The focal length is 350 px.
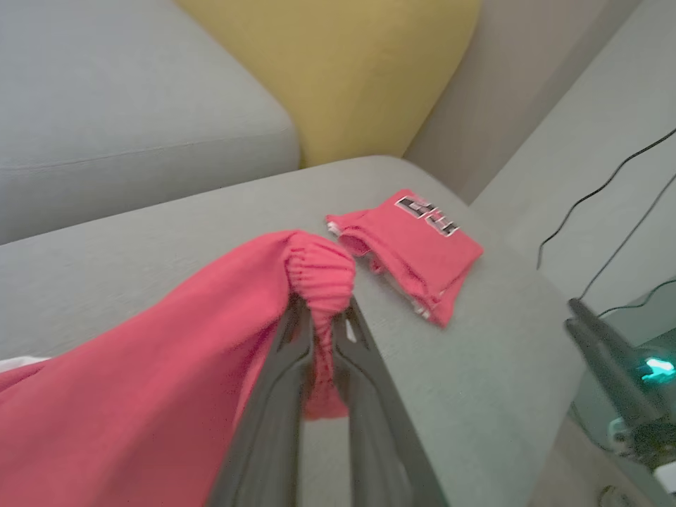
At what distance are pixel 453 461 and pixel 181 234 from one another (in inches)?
15.16

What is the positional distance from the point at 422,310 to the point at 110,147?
50.2 centimetres

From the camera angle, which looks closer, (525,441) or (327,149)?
(525,441)

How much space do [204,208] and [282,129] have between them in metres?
0.348

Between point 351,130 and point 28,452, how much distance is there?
0.693 metres

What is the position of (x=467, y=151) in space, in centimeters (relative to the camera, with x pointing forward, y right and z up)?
(87.2, 31.8, 25.3)

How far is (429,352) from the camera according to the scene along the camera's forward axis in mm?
415

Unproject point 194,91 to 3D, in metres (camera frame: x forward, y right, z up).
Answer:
(0.662, -0.279, 0.316)

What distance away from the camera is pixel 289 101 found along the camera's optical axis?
0.743m

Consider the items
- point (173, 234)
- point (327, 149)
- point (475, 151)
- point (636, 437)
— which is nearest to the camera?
point (636, 437)

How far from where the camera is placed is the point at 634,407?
0.253m

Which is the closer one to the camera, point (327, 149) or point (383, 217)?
point (383, 217)

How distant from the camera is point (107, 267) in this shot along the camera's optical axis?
32.9 centimetres

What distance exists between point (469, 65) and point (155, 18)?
2.531ft

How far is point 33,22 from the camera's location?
1.959 ft

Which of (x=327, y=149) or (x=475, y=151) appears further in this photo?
(x=475, y=151)

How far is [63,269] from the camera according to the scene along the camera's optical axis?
31.3 cm

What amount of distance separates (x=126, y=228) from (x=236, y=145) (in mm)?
314

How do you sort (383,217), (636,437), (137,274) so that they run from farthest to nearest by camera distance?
(383,217) → (137,274) → (636,437)

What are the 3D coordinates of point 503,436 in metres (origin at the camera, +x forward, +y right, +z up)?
(0.390, 0.191, -0.211)

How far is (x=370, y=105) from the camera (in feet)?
2.301

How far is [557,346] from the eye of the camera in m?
0.534

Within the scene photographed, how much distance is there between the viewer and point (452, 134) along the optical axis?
0.875 m
